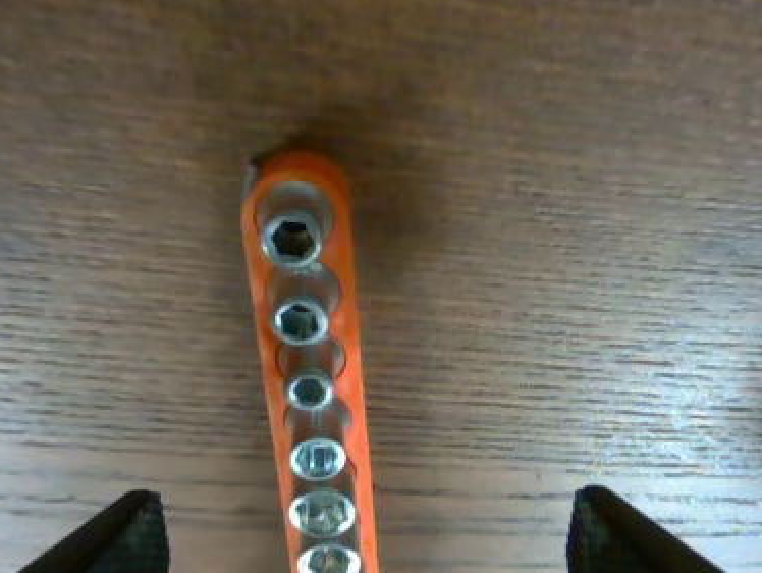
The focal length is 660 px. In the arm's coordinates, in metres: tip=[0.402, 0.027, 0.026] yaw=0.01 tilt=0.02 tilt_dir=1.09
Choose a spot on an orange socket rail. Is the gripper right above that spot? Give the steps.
Orange socket rail: at (296, 217)
Spot straight below the gripper: (368, 424)
Offset right in the image ≈ -0.011 m
Offset up in the image ≈ 0.039 m
Image right, in the arm's axes = (cos(yaw), sin(yaw)) = (cos(0.01), sin(0.01)) = (1.000, 0.010)
Image up, in the arm's axes = (-sin(yaw), cos(yaw)) = (-0.010, 1.000)
Move = offset right × image right + offset up × image up = -0.011 × (1.000, 0.010) + 0.039 × (-0.010, 1.000) = (-0.011, 0.039) m
Target = tip + move = (0.402, 0.027) + (-0.011, 0.039) = (0.391, 0.066) m
Distance to move = √((-0.011)² + 0.039²) = 0.041 m
Lined up (within 0.02 m)? 0.041 ≥ 0.02, so no
